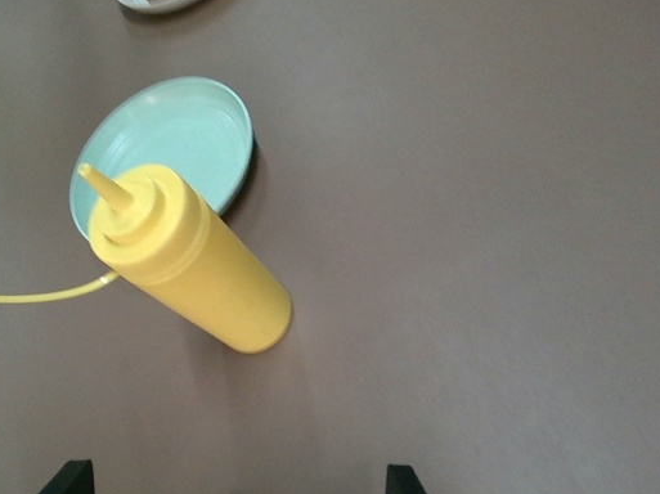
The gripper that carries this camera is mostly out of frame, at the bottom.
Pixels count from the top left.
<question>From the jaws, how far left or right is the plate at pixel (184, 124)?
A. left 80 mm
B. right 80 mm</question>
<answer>A</answer>
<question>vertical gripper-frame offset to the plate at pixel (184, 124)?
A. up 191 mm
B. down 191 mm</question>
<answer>A</answer>
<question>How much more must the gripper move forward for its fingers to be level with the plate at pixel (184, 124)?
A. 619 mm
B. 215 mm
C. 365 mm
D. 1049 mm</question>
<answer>C</answer>
